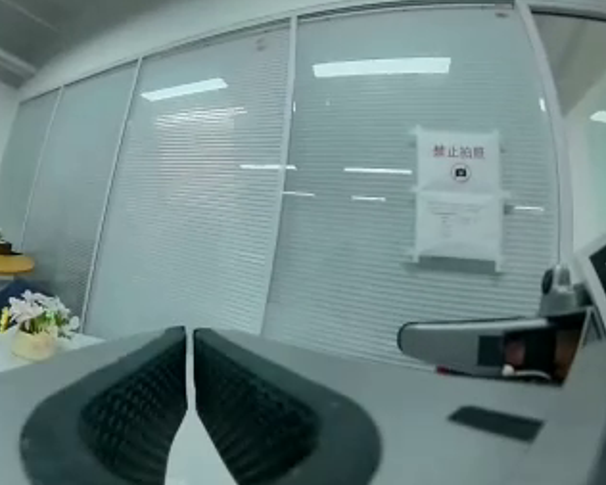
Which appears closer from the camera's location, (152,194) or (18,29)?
(152,194)

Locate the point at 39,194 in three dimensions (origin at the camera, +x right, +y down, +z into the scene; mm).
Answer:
(-2189, -328, 1756)

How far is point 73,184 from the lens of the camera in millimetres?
1628

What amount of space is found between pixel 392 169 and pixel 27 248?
273.1 centimetres

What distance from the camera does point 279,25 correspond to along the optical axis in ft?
4.30

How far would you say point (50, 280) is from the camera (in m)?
1.64

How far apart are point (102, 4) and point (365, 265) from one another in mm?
3220

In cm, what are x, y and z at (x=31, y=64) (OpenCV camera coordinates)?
(-322.0, -218.9, 206.6)

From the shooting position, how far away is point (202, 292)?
4.382ft

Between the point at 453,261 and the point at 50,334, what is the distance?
1339 mm

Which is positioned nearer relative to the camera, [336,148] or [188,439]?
[188,439]

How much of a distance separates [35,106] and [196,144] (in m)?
2.42

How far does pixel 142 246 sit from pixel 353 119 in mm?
1244

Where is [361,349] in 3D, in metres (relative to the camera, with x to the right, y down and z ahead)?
(0.233, 0.407, 1.172)

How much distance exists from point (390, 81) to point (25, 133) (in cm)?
335.7

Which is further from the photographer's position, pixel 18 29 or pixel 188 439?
pixel 18 29

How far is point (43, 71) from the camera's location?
1944 millimetres

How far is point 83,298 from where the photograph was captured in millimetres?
1535

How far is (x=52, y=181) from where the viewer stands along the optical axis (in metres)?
1.71

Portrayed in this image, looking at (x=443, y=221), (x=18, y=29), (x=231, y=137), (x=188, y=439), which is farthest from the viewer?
(x=18, y=29)

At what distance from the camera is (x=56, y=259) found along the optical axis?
1634 millimetres

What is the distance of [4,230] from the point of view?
1908 mm

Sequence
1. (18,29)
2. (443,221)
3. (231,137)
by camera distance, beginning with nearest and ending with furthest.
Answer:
(443,221) < (231,137) < (18,29)
